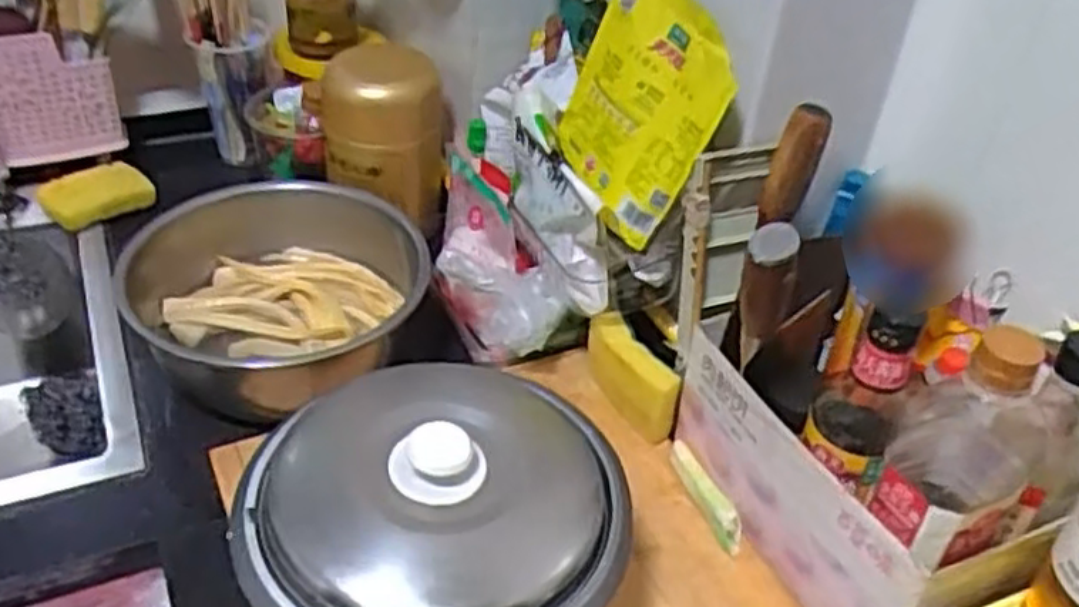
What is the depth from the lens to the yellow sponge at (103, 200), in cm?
97.4
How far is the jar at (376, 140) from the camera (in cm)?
90.3
